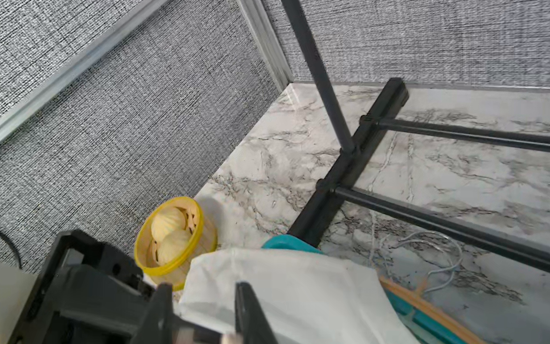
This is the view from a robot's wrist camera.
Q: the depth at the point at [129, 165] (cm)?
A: Its depth is about 65.1cm.
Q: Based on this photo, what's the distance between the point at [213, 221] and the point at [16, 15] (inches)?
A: Estimated: 21.3in.
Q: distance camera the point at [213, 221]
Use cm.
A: Looks like 66.3cm.
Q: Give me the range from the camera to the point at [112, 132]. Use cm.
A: It's roughly 60.3cm from the lens.
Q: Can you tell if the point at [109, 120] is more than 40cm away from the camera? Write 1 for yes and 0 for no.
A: 1
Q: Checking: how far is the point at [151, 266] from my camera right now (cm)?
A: 58.8cm or so.
